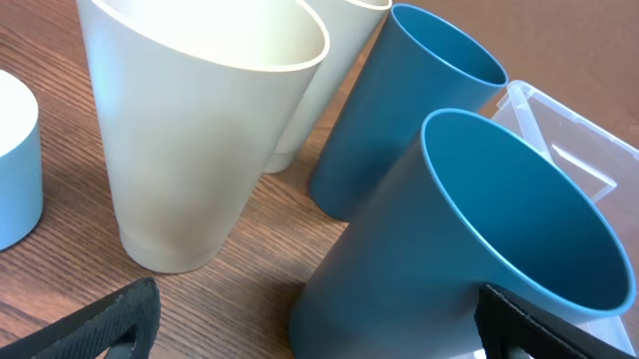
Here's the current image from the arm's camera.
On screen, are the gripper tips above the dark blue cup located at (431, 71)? No.
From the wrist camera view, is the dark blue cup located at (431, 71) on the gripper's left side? No
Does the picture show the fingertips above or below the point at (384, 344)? The fingertips appear above the point at (384, 344) in the picture.
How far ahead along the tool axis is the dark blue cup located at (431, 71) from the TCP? 5.0 inches along the approach axis.
